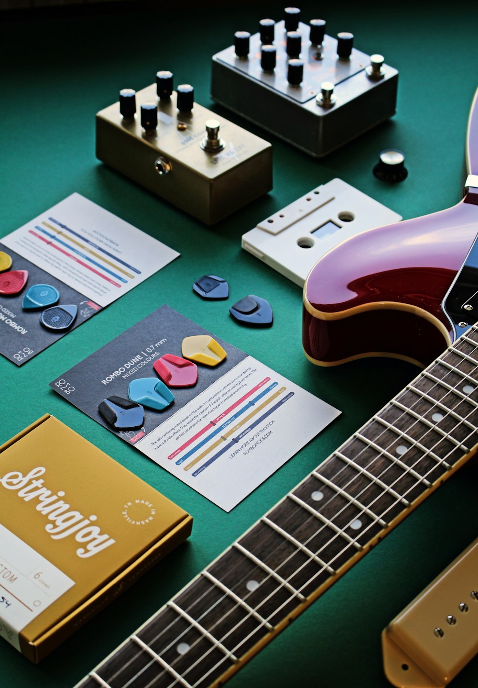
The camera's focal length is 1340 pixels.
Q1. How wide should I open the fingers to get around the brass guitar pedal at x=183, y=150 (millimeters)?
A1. It measures about 65mm.

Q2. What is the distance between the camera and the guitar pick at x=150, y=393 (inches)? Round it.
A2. Around 31in.

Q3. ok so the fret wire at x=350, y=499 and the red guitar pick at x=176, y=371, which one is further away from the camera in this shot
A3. The red guitar pick lies farther out.

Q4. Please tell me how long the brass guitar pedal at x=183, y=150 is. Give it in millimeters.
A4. I'd say 121mm.

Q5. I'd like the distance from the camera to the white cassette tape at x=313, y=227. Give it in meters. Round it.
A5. The camera is 0.87m from the white cassette tape at x=313, y=227.

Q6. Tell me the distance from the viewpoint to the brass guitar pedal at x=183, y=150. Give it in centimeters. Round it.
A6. I'd estimate 87cm.

